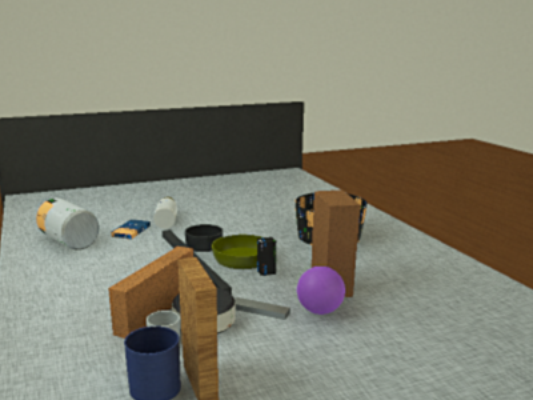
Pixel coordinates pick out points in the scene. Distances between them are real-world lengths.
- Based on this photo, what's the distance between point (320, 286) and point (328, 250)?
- 7.2 centimetres.
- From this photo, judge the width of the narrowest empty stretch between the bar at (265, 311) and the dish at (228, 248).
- 11.3 centimetres.
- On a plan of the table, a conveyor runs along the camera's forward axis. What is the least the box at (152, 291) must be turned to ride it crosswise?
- 65°.
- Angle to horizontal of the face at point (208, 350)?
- 90°.
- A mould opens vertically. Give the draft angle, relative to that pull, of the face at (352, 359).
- 90°.
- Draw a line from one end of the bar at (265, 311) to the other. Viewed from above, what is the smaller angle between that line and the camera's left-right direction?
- 22°.
